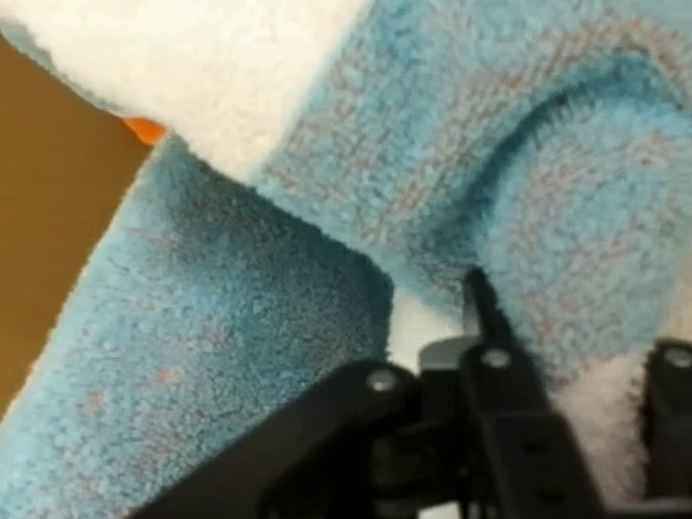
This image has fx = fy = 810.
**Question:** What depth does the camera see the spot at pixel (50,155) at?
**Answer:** 32.4 centimeters

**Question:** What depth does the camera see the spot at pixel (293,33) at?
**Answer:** 14.6 centimeters

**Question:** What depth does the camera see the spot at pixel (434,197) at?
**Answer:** 14.7 centimeters

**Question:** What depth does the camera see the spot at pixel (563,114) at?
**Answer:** 14.1 centimeters

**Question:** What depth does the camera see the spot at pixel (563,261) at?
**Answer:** 13.8 centimeters

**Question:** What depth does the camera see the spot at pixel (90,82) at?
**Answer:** 15.7 centimeters

